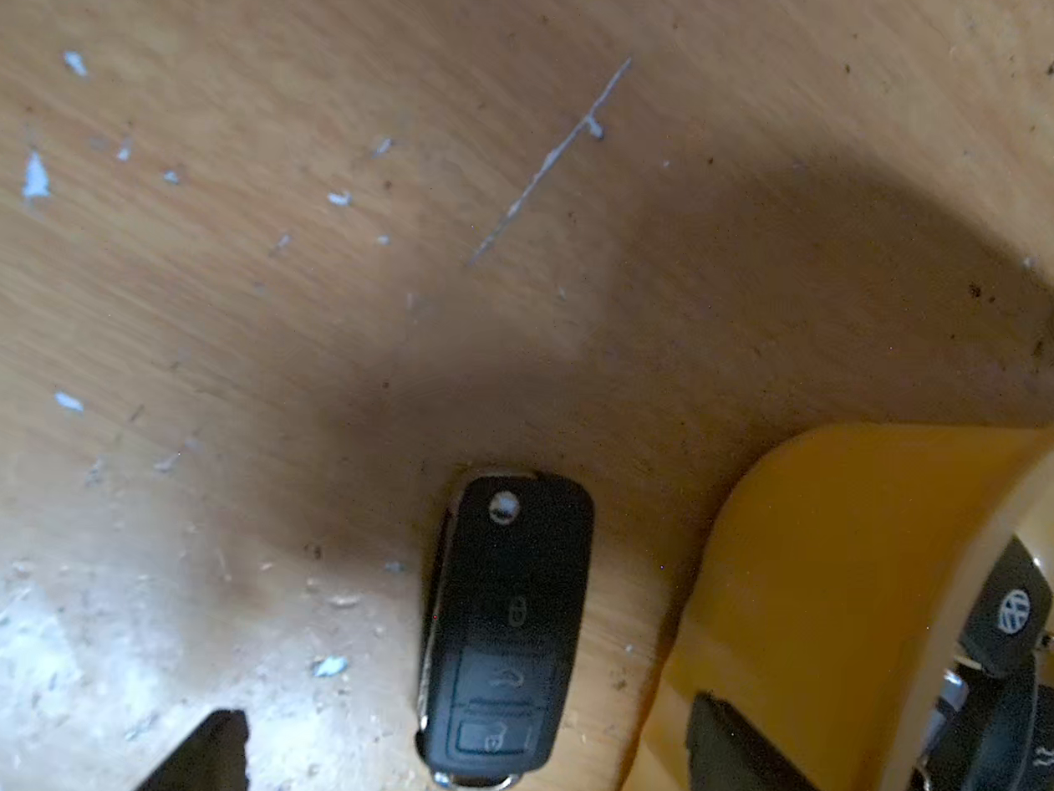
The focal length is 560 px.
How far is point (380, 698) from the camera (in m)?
0.129
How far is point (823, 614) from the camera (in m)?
0.106
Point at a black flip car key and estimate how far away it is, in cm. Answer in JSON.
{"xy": [515, 537], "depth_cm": 11.7}
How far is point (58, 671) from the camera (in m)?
0.110
